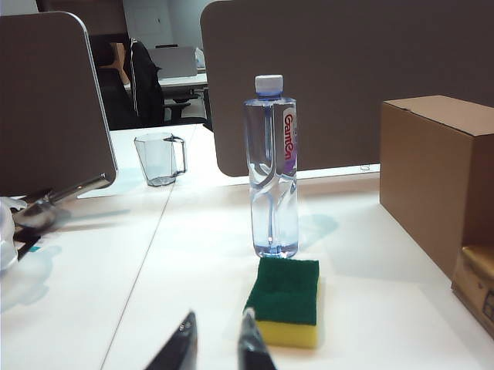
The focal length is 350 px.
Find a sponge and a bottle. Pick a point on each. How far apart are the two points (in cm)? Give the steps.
Sponge: at (287, 301), depth ≈ 34.8 cm
Bottle: at (271, 165), depth ≈ 41.6 cm
Offset across the image ≈ 13.9 cm
Depth offset = 41.6 - 34.8 = 6.8 cm
Total distance = sqrt(offset across the image^2 + depth offset^2) = sqrt(13.9^2 + 6.8^2) = 15.5 cm
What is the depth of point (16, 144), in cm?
65.4
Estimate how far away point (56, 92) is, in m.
0.628
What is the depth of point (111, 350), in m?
0.340
